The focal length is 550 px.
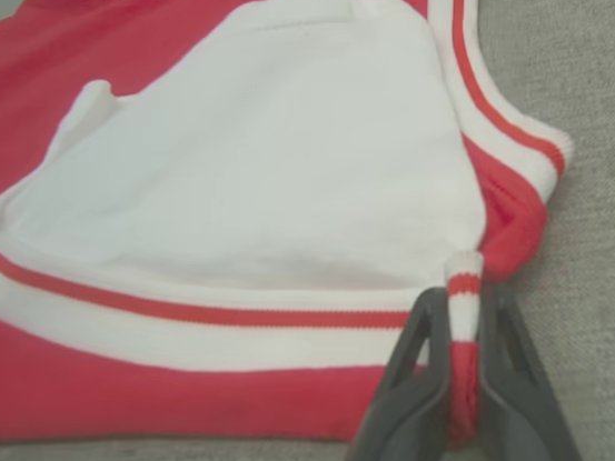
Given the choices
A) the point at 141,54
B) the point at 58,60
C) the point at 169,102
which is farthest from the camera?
the point at 58,60

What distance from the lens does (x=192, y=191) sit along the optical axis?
0.475 feet

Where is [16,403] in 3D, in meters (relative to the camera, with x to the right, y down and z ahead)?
(-0.063, 0.038, 0.138)

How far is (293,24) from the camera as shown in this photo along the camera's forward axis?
0.171m

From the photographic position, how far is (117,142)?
0.170 meters

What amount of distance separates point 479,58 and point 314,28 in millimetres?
52

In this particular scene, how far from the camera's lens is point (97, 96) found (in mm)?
187

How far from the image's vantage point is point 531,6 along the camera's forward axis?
0.162 meters

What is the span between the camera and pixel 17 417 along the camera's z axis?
136 mm

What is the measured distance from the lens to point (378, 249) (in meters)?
0.111

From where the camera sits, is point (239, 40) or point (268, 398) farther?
point (239, 40)

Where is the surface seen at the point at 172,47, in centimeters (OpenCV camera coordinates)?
(-4.7, -6.7, 22.0)

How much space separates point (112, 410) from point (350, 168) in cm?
7.1

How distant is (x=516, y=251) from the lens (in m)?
0.099

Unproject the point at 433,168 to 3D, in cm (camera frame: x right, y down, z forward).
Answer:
(2.6, -1.4, 11.7)

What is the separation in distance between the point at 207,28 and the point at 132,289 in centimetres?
12.3

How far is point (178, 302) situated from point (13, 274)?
50 millimetres

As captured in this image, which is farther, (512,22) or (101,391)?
(512,22)

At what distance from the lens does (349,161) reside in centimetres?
12.9

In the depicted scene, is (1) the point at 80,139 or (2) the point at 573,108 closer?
(2) the point at 573,108

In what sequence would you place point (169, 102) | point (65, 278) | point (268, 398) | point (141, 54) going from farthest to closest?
point (141, 54), point (169, 102), point (65, 278), point (268, 398)

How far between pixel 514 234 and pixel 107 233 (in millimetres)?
98

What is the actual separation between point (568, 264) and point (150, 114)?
124 millimetres
